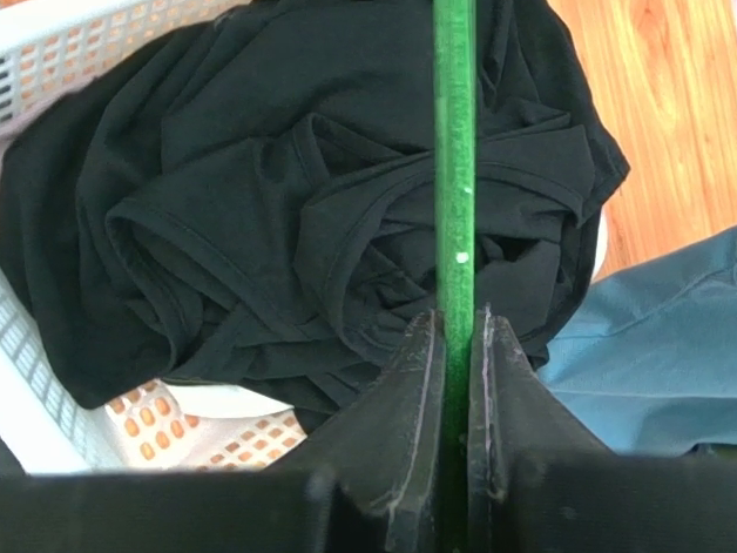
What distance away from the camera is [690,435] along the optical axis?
1.634 ft

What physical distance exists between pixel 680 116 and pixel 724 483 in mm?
755

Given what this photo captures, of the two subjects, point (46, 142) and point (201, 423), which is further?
point (201, 423)

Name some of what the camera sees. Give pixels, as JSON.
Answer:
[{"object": "green bar", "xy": [453, 82]}]

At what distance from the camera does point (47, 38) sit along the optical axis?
0.329m

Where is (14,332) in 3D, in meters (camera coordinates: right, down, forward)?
(-0.156, 0.024, 0.357)

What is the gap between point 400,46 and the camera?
370mm

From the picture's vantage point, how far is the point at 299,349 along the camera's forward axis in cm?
38.1

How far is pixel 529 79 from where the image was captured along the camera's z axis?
0.418 metres

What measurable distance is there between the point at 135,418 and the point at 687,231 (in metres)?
0.530

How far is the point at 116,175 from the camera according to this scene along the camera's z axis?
0.355 meters

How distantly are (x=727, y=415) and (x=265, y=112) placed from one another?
1.105ft

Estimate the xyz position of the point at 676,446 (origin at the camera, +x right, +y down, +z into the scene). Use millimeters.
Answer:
(217, 120, 518)

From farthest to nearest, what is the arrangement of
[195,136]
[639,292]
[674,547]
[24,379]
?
[639,292] → [195,136] → [24,379] → [674,547]

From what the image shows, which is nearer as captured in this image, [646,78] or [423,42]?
[423,42]

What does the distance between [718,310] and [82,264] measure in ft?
1.109

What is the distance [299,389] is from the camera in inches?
15.84

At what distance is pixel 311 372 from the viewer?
0.386m
